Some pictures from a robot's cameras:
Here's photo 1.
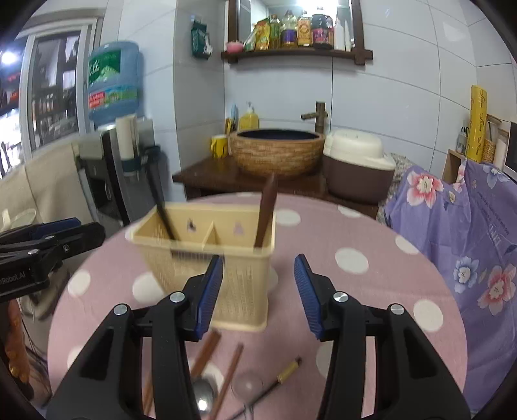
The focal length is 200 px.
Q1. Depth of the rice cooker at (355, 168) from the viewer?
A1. 48.0 cm

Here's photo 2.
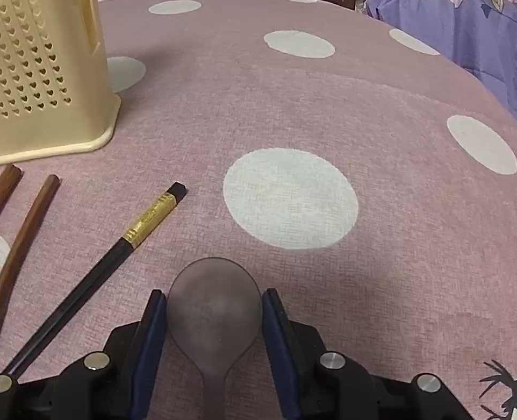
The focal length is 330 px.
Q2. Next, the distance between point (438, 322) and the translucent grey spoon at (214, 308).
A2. 10.2 cm

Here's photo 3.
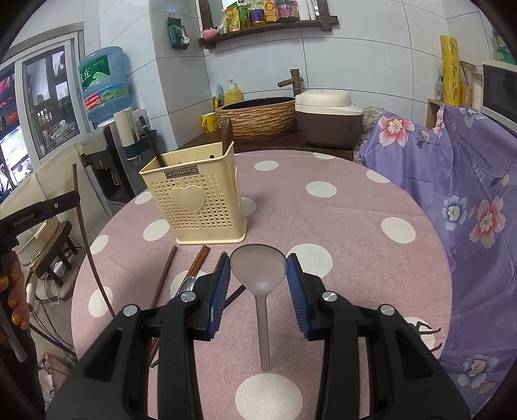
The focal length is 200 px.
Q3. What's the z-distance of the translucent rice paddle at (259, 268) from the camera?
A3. 11.9 cm

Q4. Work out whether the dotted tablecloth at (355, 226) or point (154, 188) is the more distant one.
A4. The dotted tablecloth at (355, 226)

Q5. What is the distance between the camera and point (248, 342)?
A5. 19.6 cm

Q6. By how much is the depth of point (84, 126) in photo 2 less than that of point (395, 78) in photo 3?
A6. 49.6 cm

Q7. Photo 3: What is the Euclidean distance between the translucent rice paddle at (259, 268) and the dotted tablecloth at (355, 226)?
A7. 26.7 cm

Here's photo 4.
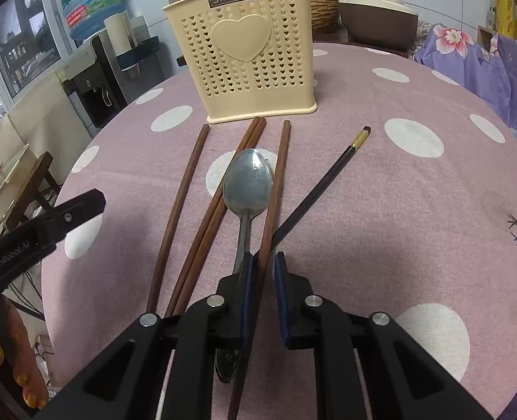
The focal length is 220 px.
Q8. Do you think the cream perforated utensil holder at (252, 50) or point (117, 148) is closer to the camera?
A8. The cream perforated utensil holder at (252, 50)

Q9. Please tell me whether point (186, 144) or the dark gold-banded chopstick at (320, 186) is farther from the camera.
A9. Point (186, 144)

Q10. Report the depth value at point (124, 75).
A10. 60.5 cm

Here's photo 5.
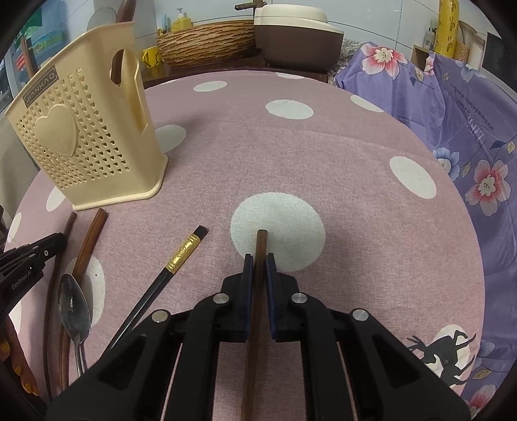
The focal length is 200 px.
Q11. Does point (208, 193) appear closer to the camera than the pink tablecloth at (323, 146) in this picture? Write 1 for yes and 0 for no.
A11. 1

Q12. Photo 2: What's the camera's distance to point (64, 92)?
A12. 15.2 cm

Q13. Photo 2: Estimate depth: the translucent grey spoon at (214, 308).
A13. 11.8 cm

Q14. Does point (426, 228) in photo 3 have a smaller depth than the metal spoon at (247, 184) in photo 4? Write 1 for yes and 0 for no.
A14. 0

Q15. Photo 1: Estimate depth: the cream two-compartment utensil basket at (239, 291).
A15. 18.7 cm

